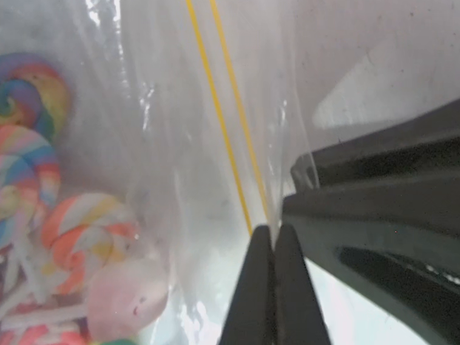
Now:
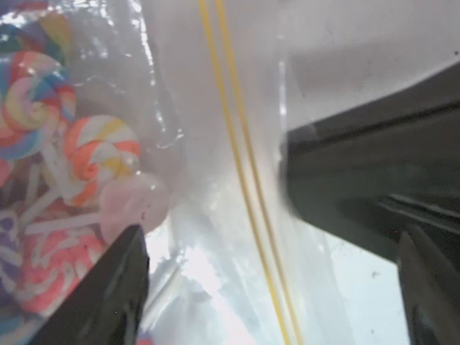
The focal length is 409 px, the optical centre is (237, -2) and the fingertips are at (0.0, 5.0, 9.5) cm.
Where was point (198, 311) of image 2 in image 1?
out of view
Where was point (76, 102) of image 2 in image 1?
[61, 182]
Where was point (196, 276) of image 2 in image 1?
out of view
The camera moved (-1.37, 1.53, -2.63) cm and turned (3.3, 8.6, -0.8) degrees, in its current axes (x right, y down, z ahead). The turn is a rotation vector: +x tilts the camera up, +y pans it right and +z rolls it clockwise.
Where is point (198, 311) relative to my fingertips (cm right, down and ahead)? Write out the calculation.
Same point in image 1: out of view, so can't triangulate
Depth by eye ≈ 13.6 cm
Right of the camera ≈ -1.3 cm
Down from the camera ≈ 9.8 cm
From the fingertips = (right, down, depth) - fingertips = (-1.3, 9.8, 13.6) - (0.0, 5.0, 9.5) = (-1.3, 4.8, 4.1) cm
Between the fingers? no
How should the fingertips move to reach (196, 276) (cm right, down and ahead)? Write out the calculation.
Same point in image 1: out of view, so can't triangulate
Depth by eye ≈ 13.5 cm
Right of the camera ≈ -1.4 cm
Down from the camera ≈ 8.6 cm
From the fingertips = (right, down, depth) - fingertips = (-1.4, 8.6, 13.5) - (0.0, 5.0, 9.5) = (-1.4, 3.6, 4.0) cm
Between the fingers? no
